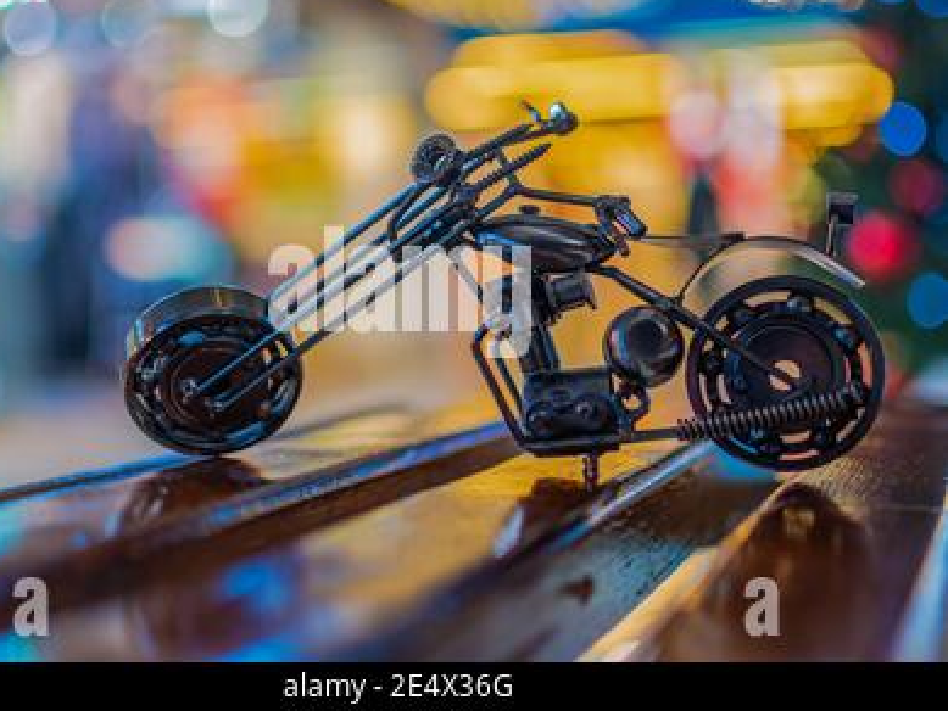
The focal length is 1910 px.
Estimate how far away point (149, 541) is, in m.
0.363
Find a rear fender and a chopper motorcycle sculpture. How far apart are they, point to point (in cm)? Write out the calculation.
Rear fender: at (773, 247), depth ≈ 42.3 cm
Chopper motorcycle sculpture: at (729, 354), depth ≈ 42.4 cm
Difference in the image plane ≈ 2.6 cm
Depth difference = 42.4 − 42.3 = 0.1 cm
Total distance = √(difference in the image plane² + depth difference²) = √(2.6² + 0.1²) = 2.6 cm
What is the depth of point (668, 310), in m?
0.419
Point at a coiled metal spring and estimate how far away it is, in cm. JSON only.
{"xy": [771, 415], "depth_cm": 40.7}
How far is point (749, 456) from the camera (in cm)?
41.8
